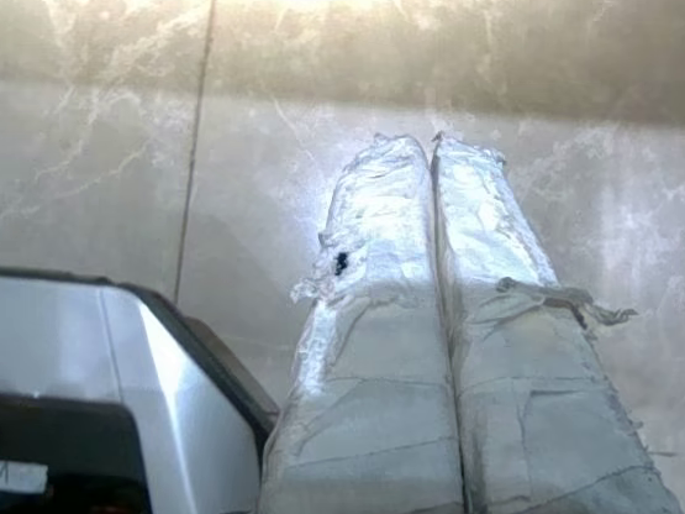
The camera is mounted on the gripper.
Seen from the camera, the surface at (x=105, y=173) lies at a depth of 88 centimetres.
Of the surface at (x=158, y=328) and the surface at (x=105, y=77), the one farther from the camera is the surface at (x=105, y=77).
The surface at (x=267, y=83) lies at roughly 87 centimetres from the camera.
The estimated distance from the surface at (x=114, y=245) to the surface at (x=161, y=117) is 15 centimetres.
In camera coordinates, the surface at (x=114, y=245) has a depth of 87 centimetres.
